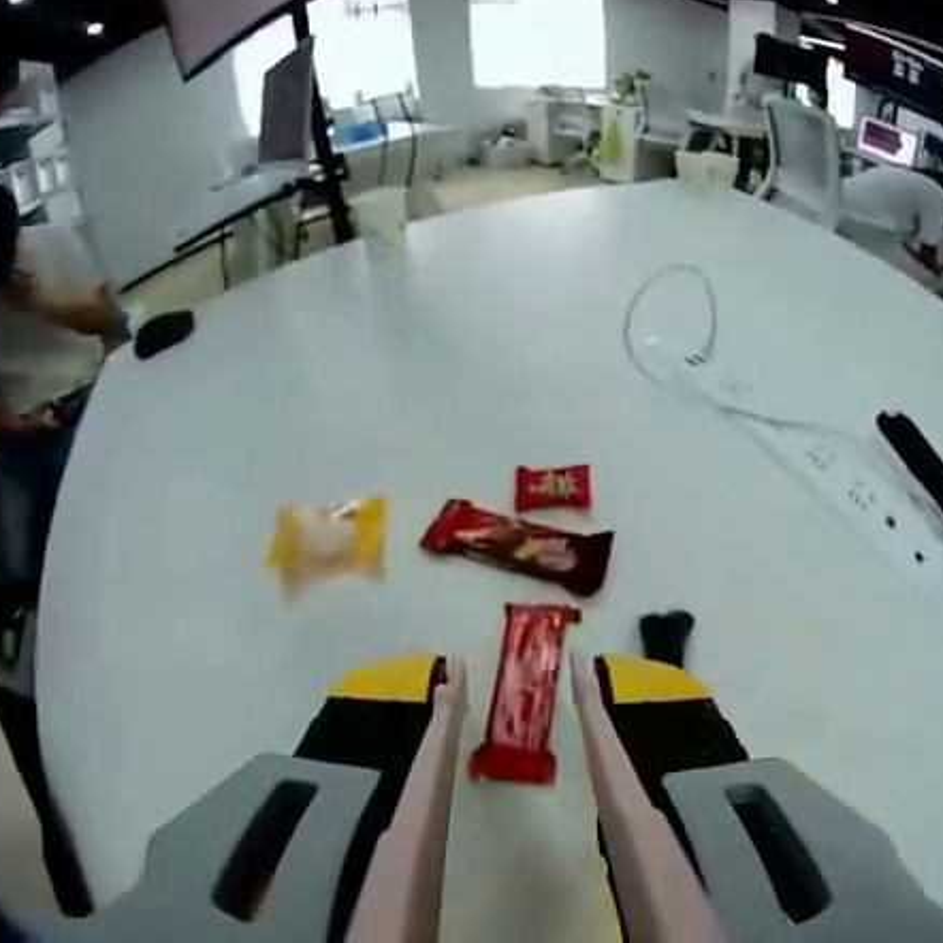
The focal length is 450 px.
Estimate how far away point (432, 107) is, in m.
3.57
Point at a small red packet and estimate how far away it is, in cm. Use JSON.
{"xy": [510, 756], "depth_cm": 15.5}
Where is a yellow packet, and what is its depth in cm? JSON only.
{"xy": [323, 542], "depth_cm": 22.5}
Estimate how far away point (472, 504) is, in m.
0.25
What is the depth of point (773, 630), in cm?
19.1
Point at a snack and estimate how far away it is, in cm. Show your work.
Position in the image: (560, 557)
Edge pixels: (430, 527), (607, 566)
Size in the image = √((607 − 430)² + (566 − 527)²) = 181 px
True size ≈ 9.5 cm
Depth = focal length × true size ÷ size in the image = 450 × 9.5 ÷ 181 = 23.6 cm
